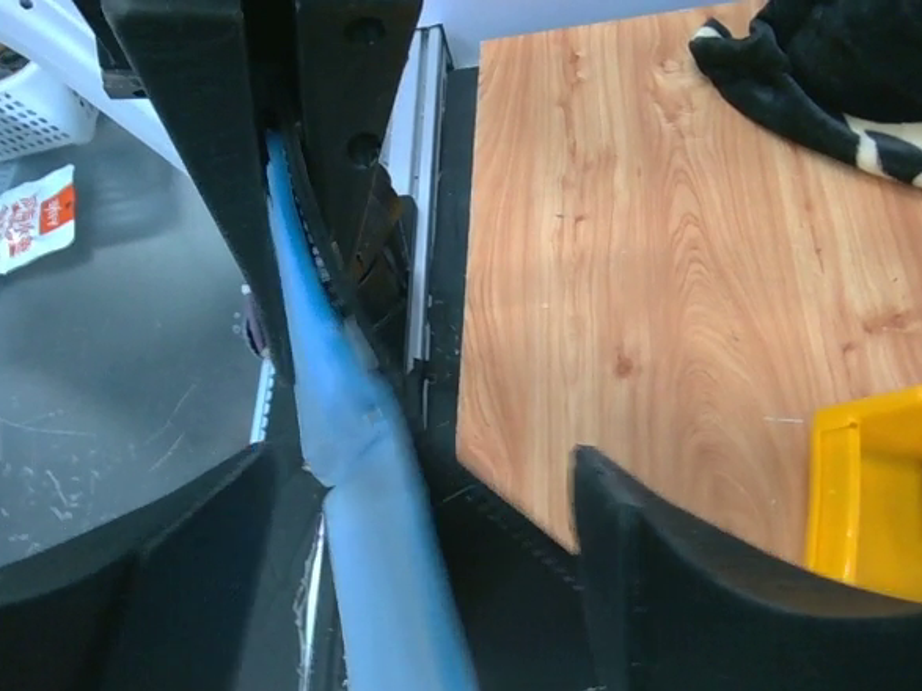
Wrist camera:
**Does the yellow tray seen at 878,432 lie left or right of the jaws?**
Should be right.

